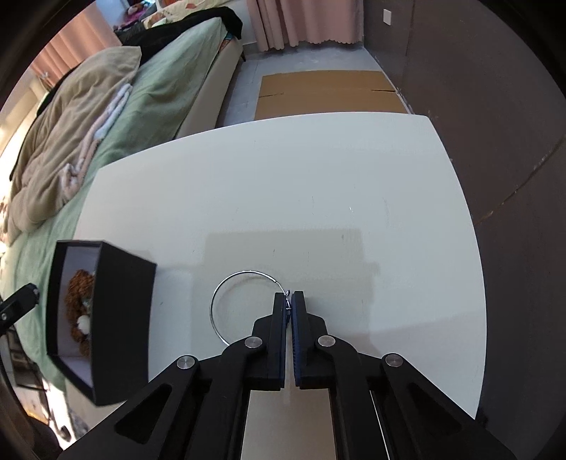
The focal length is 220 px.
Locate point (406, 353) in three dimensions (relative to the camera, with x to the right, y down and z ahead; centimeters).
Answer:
(7.3, 6.7, 10.5)

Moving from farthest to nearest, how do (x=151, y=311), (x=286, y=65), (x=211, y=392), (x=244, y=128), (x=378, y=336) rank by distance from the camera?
(x=286, y=65) > (x=244, y=128) > (x=151, y=311) > (x=378, y=336) > (x=211, y=392)

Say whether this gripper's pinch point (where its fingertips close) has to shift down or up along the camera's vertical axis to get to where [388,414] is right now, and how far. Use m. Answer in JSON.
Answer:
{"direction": "down", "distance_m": 0.020}

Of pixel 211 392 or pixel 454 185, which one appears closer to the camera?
pixel 211 392

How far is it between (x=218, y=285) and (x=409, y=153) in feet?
0.59

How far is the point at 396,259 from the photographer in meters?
0.12

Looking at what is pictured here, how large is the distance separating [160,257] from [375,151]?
0.19 meters

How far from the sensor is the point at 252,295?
13.5 cm

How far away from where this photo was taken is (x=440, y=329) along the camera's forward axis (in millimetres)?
104

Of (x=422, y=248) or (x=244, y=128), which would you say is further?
(x=244, y=128)

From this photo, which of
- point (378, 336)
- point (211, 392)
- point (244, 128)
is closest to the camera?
point (211, 392)

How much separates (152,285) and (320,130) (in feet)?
0.63

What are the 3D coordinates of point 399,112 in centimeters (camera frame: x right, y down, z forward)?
(48.4, -56.2, 72.0)

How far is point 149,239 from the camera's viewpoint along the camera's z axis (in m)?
0.17

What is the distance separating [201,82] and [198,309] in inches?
30.08

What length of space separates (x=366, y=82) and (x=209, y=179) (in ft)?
3.61

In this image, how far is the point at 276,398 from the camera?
11.1 cm

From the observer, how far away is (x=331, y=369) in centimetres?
6.9

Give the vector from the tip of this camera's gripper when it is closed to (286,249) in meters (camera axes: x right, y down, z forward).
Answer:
(-0.001, -0.033, 0.012)

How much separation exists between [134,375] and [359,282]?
17.7 centimetres

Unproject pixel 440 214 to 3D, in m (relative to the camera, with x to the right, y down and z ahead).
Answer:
(0.111, -0.021, 0.127)

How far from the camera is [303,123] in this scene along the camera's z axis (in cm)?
17.7

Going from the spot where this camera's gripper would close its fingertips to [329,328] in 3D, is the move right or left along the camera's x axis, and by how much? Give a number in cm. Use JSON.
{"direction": "right", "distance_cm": 2.5}

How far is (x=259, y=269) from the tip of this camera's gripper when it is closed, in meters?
0.03

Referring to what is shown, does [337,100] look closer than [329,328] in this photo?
No

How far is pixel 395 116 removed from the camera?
6.39 inches

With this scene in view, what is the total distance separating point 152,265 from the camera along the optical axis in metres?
0.15
